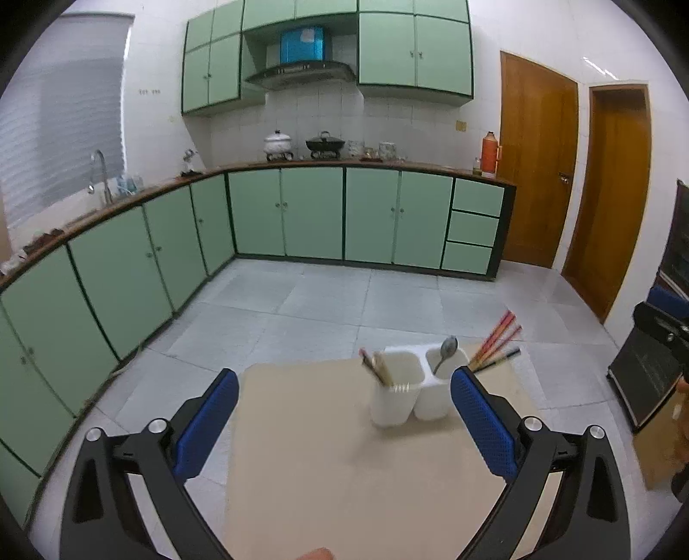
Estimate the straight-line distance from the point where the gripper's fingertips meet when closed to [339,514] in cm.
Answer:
30.7

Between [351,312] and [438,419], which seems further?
[351,312]

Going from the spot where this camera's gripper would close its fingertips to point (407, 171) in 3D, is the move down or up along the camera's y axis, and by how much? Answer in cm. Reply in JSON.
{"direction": "up", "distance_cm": 82.0}

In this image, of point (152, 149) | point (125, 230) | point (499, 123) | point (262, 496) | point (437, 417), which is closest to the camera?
point (262, 496)

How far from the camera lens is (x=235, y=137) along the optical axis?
2070 millimetres

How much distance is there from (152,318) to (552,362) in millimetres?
2281

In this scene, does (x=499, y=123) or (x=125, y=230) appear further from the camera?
(x=499, y=123)

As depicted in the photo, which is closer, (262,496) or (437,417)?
(262,496)

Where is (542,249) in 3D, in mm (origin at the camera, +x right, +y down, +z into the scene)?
(1989, -439, 2075)

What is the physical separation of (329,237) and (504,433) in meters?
1.900

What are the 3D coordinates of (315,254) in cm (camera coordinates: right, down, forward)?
(-21.9, -29.6, 200.7)

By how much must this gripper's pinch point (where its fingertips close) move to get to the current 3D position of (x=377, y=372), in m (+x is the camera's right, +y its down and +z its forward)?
(0.039, 0.057, 0.163)

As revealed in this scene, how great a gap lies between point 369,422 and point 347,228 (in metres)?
1.587

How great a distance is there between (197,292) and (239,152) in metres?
1.426

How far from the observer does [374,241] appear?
1862mm

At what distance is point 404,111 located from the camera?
5.743 feet

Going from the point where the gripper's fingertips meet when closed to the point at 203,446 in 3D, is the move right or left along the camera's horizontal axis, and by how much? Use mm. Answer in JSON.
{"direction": "left", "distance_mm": 54}

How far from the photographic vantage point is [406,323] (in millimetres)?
1445

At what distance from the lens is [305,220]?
1867 millimetres

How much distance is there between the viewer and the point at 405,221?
1736mm

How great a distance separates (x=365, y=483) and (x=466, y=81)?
2045 mm

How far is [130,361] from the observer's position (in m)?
1.067

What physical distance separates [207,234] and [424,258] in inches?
62.35

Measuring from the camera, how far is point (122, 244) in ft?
3.121

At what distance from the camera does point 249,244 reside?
6.757ft

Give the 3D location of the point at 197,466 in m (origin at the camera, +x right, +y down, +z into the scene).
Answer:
(-0.054, 0.064, 0.070)

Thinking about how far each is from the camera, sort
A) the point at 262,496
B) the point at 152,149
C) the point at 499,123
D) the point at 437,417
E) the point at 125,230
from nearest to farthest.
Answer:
the point at 262,496 < the point at 437,417 < the point at 125,230 < the point at 152,149 < the point at 499,123
